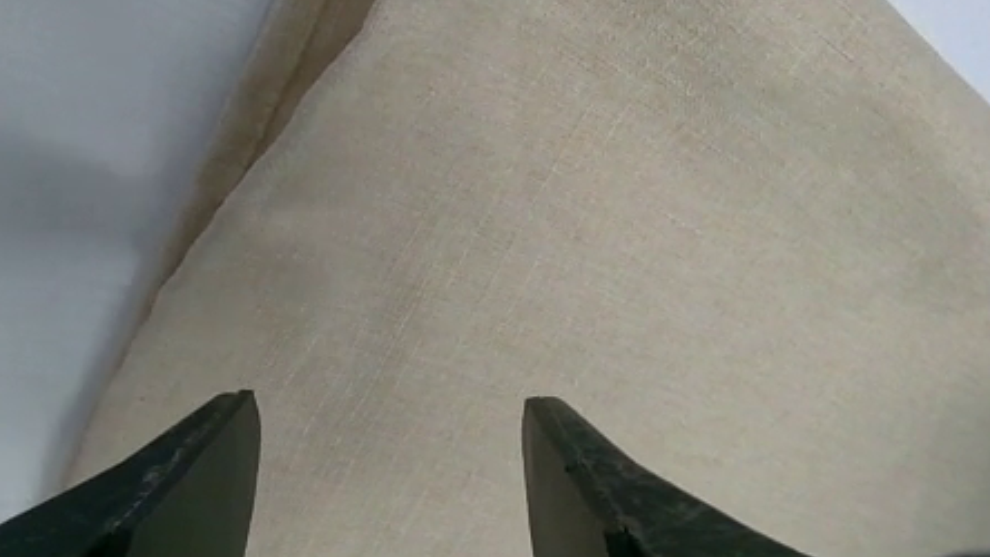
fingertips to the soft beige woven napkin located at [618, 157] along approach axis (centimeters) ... 8
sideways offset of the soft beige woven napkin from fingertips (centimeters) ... 5 right
